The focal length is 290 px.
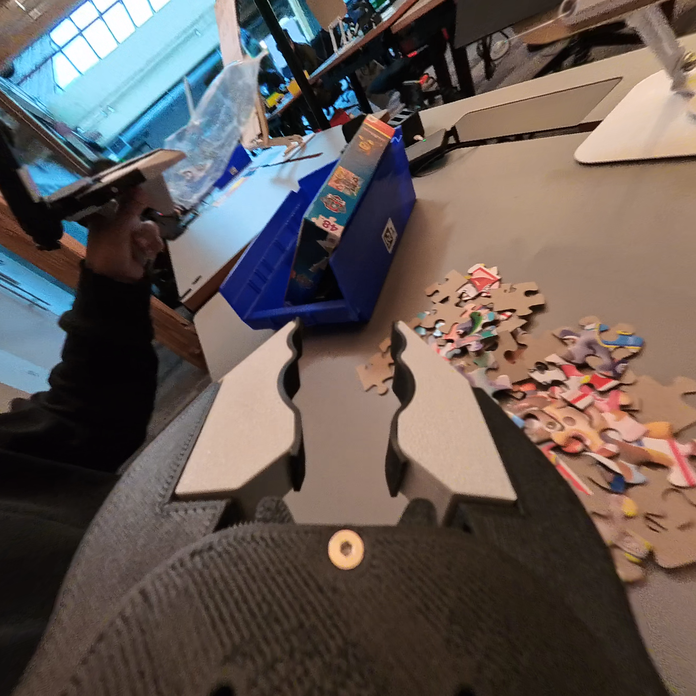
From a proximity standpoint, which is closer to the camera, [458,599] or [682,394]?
[458,599]

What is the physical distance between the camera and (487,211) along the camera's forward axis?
36.7cm

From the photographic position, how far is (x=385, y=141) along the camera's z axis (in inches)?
14.13

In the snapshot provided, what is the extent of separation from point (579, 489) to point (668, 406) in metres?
0.072

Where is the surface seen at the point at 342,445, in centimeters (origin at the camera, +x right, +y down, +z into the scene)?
(-0.5, 9.3, 27.9)

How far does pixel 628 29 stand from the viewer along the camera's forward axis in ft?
4.995

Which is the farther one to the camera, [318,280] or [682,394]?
[318,280]

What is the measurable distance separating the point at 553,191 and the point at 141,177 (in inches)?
18.44

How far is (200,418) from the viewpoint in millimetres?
79

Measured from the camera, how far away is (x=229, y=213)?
1.127m

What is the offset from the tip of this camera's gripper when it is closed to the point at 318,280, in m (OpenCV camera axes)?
(-0.035, -0.067, 0.199)

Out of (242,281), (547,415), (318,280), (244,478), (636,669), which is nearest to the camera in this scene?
(636,669)

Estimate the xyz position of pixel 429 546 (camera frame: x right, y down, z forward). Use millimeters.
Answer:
(14, 34, 50)

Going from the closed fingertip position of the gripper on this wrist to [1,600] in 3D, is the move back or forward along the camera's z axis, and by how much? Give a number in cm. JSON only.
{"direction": "forward", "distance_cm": 5.3}

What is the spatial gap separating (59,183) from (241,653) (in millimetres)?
6622

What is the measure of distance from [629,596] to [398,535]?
179mm

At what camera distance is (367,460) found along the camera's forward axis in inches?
10.10

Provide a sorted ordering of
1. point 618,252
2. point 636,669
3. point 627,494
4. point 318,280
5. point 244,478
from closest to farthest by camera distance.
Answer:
point 636,669 → point 244,478 → point 627,494 → point 618,252 → point 318,280

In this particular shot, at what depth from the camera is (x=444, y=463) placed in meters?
0.069

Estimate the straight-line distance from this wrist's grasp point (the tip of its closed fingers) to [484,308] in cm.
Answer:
18.2

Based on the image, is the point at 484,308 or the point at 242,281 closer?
the point at 484,308

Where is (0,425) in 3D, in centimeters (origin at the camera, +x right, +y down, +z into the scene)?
(-42.0, 9.4, 35.3)

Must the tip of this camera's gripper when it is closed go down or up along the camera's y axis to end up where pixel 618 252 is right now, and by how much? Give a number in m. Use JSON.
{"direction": "up", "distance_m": 0.066}

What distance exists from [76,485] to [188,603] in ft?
1.395

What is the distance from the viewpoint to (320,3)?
202.6 centimetres

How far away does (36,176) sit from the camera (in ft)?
14.649

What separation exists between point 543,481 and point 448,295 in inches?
10.79
